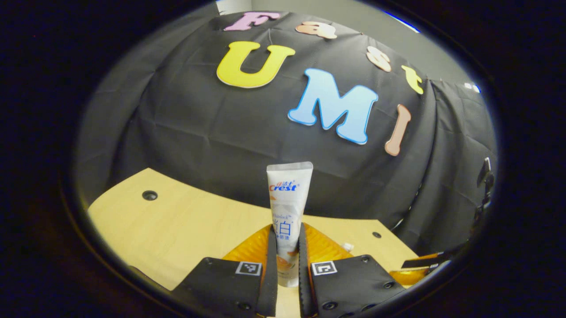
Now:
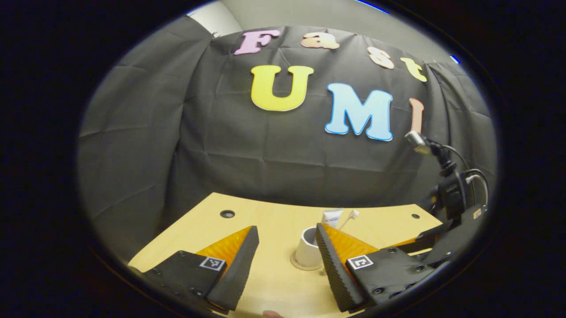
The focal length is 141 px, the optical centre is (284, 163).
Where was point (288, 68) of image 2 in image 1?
[268, 46]
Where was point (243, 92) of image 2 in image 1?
[211, 65]
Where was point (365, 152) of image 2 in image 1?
[330, 151]
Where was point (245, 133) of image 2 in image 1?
[196, 106]
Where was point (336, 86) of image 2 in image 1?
[315, 72]
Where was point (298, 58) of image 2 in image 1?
[284, 40]
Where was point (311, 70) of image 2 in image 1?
[292, 51]
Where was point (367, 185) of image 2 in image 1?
[324, 189]
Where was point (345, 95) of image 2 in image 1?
[322, 83]
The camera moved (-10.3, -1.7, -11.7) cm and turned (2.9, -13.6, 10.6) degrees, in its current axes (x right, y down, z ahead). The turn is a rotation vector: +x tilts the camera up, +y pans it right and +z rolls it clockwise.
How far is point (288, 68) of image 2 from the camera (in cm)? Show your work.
Match in image 1: (268, 46)
Lens distortion: too large to triangulate
Depth by eye ≈ 65.7 cm
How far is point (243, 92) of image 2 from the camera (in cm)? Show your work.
Match in image 1: (211, 65)
Lens distortion: too large to triangulate
Depth by eye ≈ 68.7 cm
